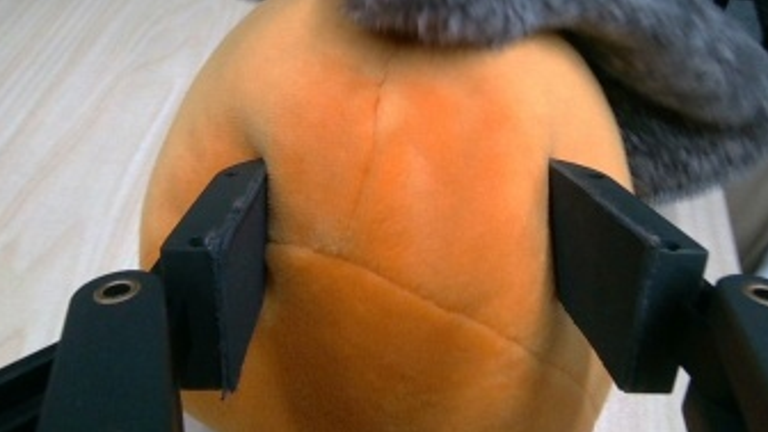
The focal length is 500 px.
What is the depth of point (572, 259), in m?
0.080
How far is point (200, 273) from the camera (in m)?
0.065
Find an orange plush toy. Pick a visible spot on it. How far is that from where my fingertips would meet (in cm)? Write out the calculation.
Where the fingertips would meet: pixel (405, 195), depth ≈ 11.4 cm
Orange plush toy: pixel (453, 60), depth ≈ 8.9 cm
Ahead = object depth - fingertip depth = 8.9 - 11.4 = -2.5 cm
Right of the fingertips ≈ 0.7 cm
Down from the fingertips ≈ -2.6 cm
Total distance = sqrt(ahead^2 + right^2 + down^2) = sqrt((-2.5)^2 + 0.7^2 + (-2.6)^2) = 3.7 cm
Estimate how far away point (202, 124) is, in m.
0.098
